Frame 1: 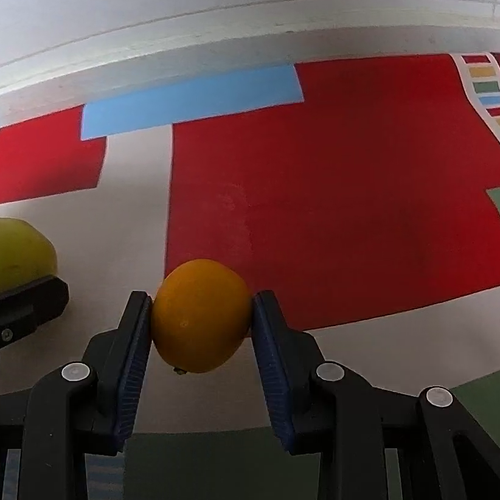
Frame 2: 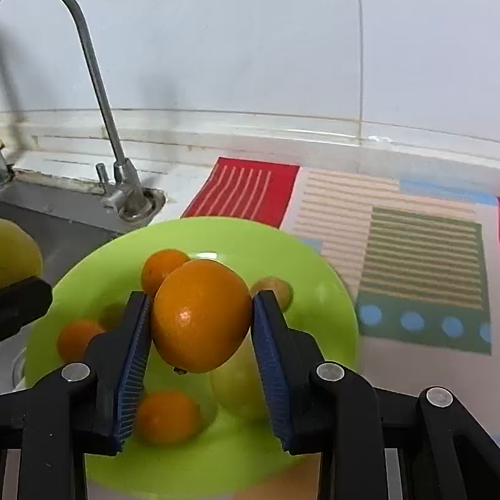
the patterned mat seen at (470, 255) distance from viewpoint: 9.9 inches.
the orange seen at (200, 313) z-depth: 4.2 inches.
